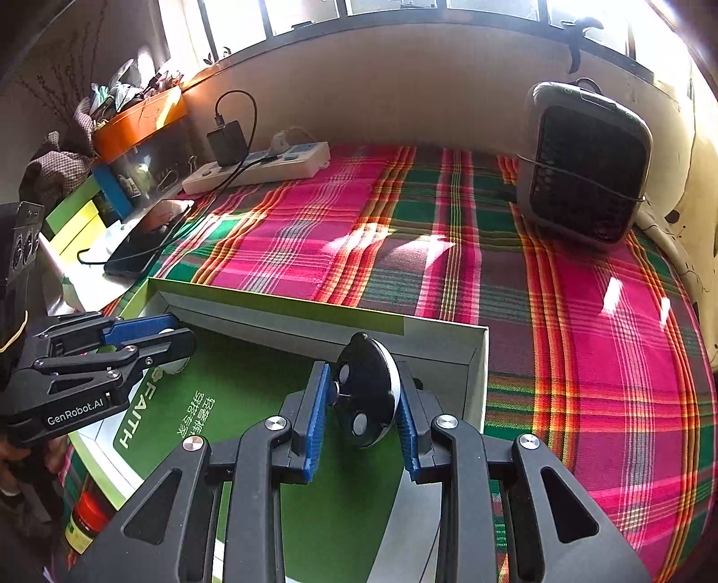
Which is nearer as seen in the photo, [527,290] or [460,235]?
[527,290]

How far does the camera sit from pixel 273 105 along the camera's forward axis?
14.70 inches

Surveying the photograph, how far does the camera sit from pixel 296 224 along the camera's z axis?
0.25m

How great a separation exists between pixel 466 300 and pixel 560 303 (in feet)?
0.23

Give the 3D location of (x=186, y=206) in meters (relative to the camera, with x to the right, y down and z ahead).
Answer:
(-0.244, -0.134, 0.322)

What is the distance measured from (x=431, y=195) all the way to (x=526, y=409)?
213 millimetres

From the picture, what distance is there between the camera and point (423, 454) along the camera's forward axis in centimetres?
6.7

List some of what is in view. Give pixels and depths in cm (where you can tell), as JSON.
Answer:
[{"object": "red-capped jar", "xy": [88, 523]}, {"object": "small grey heater", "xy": [584, 166]}, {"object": "black disc", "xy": [368, 397], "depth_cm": 9.7}]

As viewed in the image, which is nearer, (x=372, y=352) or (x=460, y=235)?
(x=372, y=352)

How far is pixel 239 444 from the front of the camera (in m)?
0.07

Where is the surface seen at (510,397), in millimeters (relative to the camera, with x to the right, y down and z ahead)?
(80, 50, 121)

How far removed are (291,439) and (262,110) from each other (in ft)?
1.69

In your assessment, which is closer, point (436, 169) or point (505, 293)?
point (505, 293)

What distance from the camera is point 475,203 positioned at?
23.7cm

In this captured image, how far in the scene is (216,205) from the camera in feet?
1.07

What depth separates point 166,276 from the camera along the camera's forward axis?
0.755ft

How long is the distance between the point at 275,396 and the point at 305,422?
0.07 metres

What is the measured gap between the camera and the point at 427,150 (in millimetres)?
339
